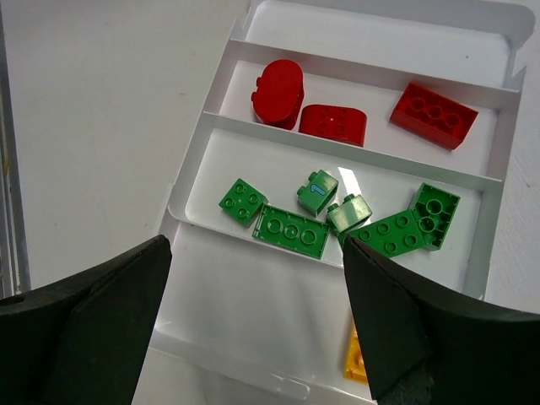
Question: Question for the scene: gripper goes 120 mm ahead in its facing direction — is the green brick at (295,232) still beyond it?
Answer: No.

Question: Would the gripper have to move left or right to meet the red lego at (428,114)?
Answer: Right.

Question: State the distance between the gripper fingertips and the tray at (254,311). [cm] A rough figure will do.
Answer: 17 cm.

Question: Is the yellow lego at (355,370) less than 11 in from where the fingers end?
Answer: Yes.

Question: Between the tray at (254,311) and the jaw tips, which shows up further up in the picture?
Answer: The jaw tips.

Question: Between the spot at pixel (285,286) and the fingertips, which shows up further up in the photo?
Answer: The fingertips.

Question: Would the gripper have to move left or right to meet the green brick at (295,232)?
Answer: Right.

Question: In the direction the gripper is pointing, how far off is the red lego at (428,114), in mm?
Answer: 164 mm.

